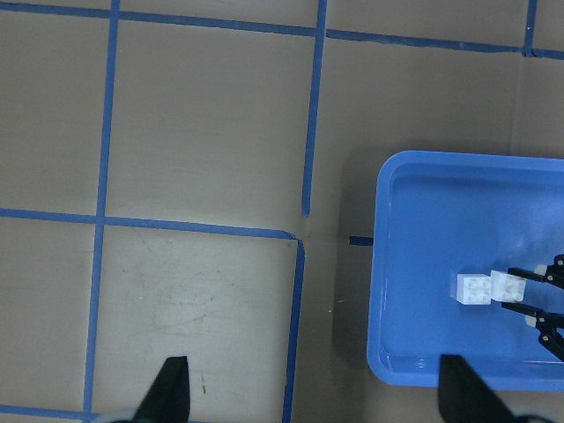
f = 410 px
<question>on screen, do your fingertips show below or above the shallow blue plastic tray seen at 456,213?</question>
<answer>below</answer>
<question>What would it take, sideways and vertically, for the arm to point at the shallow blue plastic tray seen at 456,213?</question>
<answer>8 inches right, 1 inch up</answer>
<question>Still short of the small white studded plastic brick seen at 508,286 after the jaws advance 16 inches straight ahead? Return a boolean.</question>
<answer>false</answer>
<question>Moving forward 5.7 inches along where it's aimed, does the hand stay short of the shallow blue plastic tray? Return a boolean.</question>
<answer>true</answer>
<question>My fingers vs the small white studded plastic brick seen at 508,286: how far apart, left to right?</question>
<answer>9 inches right</answer>
